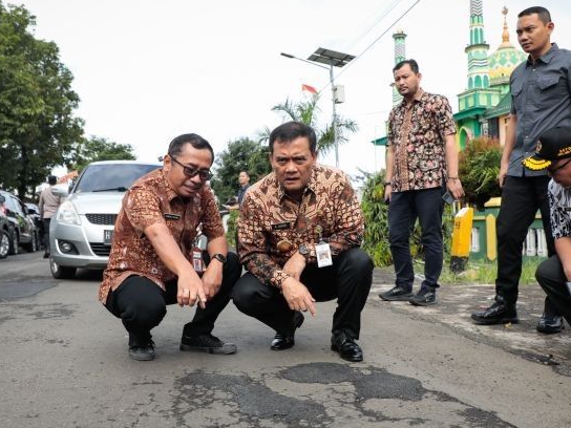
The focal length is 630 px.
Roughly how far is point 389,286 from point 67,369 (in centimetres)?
410

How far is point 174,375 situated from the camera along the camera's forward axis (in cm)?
309

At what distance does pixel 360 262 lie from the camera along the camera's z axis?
11.2 ft

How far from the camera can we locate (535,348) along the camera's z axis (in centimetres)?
368

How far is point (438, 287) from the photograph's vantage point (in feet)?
19.2

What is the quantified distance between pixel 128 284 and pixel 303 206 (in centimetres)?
104

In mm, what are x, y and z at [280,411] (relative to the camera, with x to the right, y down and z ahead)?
(-19, 795, 2492)

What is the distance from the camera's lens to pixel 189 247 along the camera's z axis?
3719 mm

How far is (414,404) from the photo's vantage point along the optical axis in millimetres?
2606

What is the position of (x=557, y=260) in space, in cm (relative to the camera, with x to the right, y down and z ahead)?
(157, 27, 365)

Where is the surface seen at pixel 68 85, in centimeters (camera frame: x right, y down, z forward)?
(-1130, -669, 3277)

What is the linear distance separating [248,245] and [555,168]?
1.69 metres

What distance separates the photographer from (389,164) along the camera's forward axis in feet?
18.3

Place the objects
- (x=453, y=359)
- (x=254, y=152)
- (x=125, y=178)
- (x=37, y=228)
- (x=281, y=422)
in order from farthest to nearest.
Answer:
1. (x=254, y=152)
2. (x=37, y=228)
3. (x=125, y=178)
4. (x=453, y=359)
5. (x=281, y=422)

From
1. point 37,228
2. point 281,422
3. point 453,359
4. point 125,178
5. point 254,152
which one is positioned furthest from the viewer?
point 254,152

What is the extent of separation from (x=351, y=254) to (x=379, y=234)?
6.00 meters

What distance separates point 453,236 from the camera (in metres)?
7.98

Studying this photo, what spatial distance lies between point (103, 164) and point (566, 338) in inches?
259

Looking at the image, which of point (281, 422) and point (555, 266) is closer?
point (281, 422)

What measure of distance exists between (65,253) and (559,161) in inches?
227

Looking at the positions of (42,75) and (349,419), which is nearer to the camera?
(349,419)

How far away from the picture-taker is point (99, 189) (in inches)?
321

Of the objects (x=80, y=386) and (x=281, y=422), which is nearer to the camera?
(x=281, y=422)
